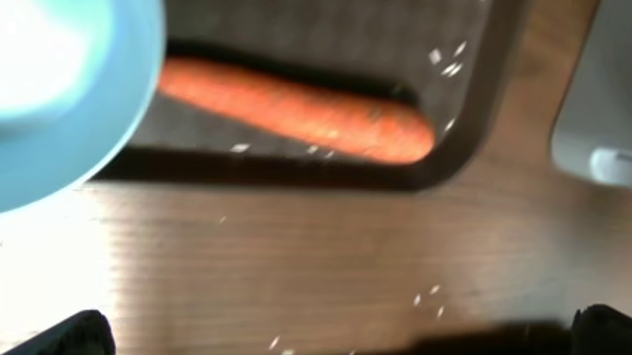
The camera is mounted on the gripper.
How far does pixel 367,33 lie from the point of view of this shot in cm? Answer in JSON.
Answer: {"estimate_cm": 22.9}
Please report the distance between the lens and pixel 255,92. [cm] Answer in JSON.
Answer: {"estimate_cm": 20.1}
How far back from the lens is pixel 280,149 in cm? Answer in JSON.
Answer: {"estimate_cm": 23.3}
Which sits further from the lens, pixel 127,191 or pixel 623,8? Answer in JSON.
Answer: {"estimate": "pixel 623,8"}
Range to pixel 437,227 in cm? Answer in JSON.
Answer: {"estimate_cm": 29.9}
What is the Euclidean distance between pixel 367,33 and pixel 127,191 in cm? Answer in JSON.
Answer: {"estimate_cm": 13.0}
